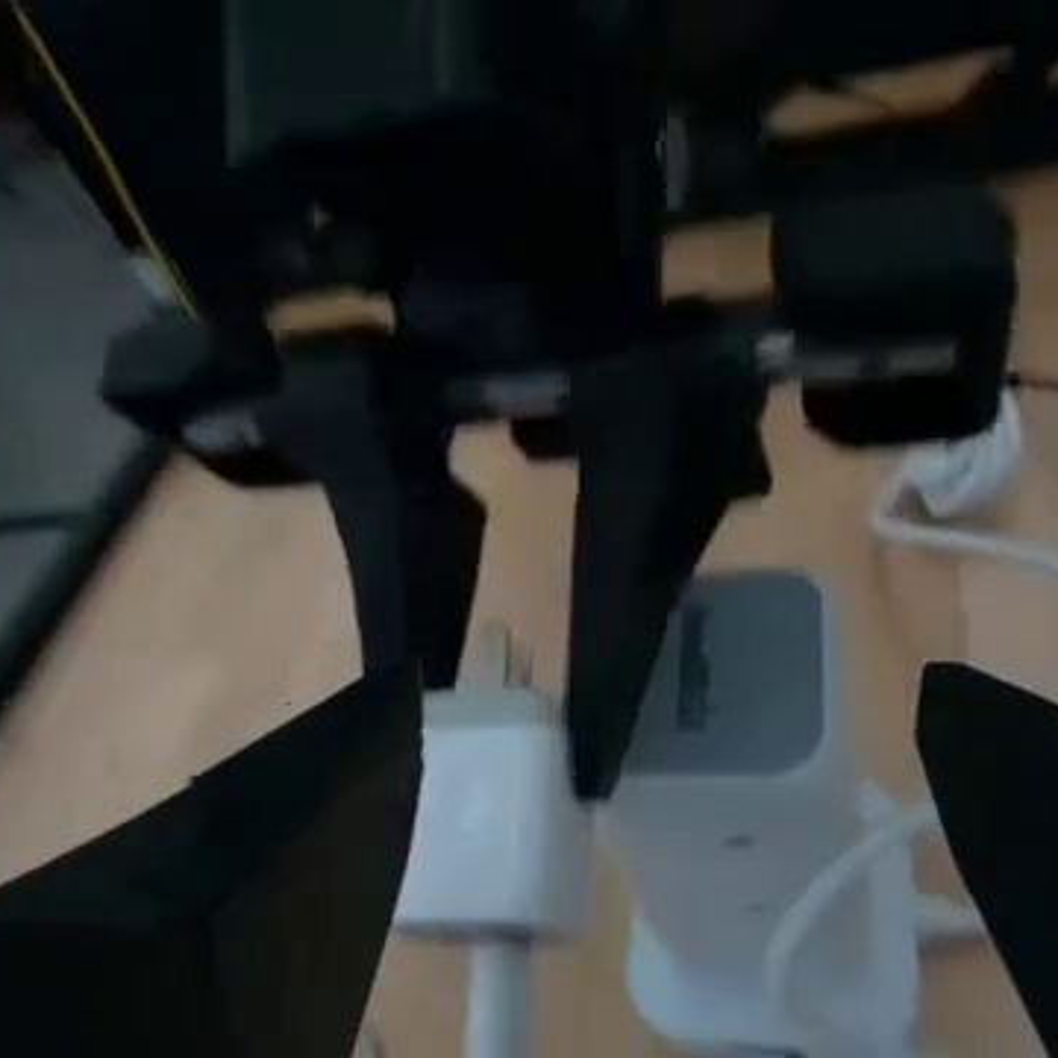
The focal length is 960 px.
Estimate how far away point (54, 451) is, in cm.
242.6
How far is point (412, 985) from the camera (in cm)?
33.4
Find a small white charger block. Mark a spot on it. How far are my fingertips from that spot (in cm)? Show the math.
Where the fingertips would meet: pixel (668, 705), depth ≈ 11.0 cm
Small white charger block: pixel (498, 877), depth ≈ 15.0 cm
Ahead = object depth - fingertip depth = 15.0 - 11.0 = 4.0 cm
Right of the fingertips ≈ -2.3 cm
Down from the fingertips ≈ 3.4 cm
Straight-line distance = √(ahead² + right² + down²) = √(4.0² + (-2.3)² + 3.4²) = 5.7 cm
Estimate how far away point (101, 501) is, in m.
0.587
